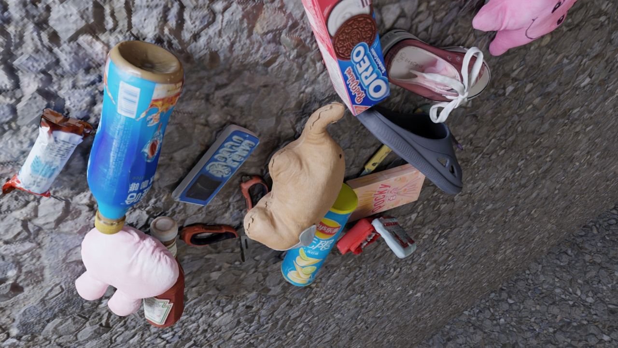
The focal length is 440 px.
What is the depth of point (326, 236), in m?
0.730
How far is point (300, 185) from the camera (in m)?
0.571
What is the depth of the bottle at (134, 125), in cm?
43.9
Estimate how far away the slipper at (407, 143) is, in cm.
66.1
